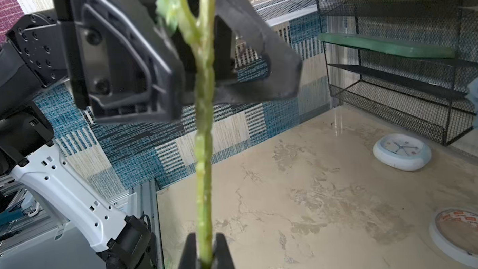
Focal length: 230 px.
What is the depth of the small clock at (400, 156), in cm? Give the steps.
Real size: about 9.5 cm
Edges: (396, 169), (408, 134)
Size in pixels = sqrt((408 - 396)^2 + (169 - 134)^2) = 37 px
Depth = focal length * real size / size in pixels = 230 * 9.5 / 37 = 59.1 cm
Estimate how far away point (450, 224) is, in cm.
42.1
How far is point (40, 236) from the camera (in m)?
0.706
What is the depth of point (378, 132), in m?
0.671
